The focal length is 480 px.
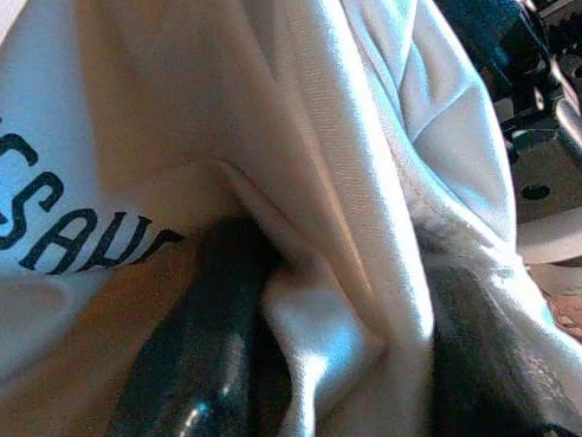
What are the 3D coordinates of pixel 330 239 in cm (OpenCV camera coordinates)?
(0.6, 0.3, 6.9)

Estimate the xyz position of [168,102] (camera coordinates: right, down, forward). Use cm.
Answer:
(-2.0, -1.9, 7.8)

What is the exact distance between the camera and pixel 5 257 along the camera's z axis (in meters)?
0.075

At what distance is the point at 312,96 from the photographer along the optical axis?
61 mm

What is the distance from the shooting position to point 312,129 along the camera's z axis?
64 millimetres

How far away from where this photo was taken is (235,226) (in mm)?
85

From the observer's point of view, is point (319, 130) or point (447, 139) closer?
point (319, 130)

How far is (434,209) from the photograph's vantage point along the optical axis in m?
0.080

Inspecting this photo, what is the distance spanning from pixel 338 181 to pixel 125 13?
4.3cm

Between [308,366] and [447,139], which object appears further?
[447,139]

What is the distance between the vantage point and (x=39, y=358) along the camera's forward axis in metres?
0.083

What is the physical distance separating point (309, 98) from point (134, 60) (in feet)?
0.105

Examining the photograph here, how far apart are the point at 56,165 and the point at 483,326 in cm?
6.7

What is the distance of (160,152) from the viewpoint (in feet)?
0.272

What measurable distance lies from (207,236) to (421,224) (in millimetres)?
37

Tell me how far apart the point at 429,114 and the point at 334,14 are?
0.100 ft

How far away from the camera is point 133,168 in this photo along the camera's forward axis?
0.271 feet

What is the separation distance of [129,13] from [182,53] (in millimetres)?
11

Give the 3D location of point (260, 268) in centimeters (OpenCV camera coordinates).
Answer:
(-0.5, 0.8, 7.5)

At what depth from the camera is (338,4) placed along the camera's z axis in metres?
0.062
